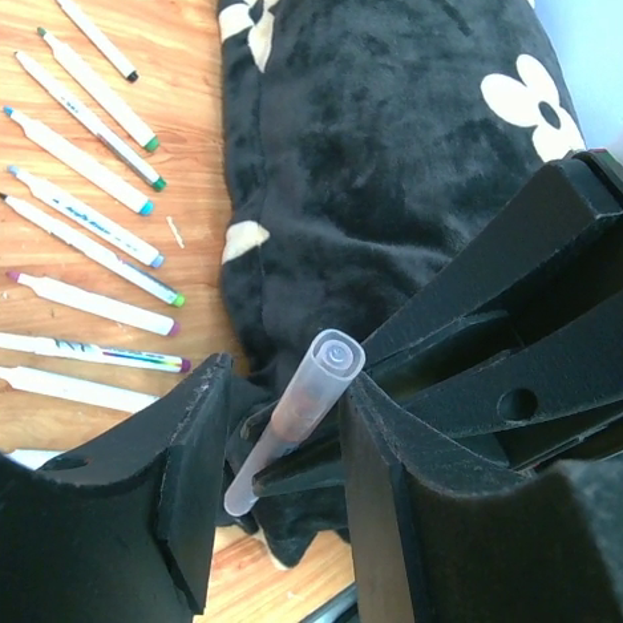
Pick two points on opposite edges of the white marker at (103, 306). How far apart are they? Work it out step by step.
True size ≈ 11.4 cm
Edge pixels: (8, 275), (178, 331)
Size in pixels = √((178 - 8)² + (331 - 275)²) = 179 px
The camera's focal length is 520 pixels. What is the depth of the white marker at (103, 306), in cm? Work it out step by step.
Depth = focal length · true size / size in pixels = 520 · 11.4 / 179 = 33.1 cm
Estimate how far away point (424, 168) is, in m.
0.339
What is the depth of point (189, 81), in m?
0.454
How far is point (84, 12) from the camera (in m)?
0.404
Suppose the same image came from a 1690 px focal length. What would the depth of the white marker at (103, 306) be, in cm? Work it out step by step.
Depth = focal length · true size / size in pixels = 1690 · 11.4 / 179 = 107.6 cm
